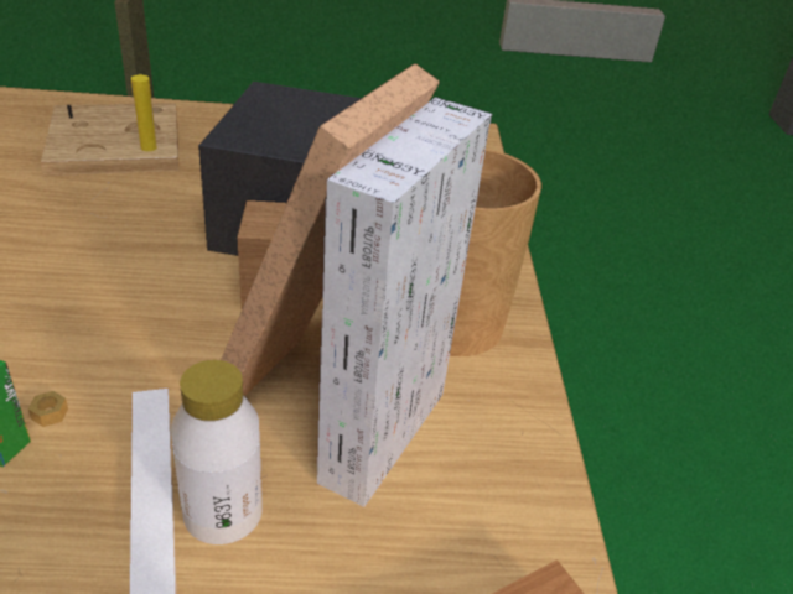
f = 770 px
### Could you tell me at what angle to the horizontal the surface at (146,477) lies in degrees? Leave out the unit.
0

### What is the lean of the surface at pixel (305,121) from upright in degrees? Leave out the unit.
90

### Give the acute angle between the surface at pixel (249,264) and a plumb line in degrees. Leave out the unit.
0

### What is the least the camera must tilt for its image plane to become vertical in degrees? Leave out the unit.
38

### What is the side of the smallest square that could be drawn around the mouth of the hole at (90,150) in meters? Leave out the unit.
0.027

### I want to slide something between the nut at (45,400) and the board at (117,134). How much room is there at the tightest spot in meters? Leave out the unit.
0.296

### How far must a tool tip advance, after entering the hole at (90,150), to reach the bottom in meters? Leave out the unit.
0.003

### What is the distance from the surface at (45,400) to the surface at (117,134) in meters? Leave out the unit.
0.353

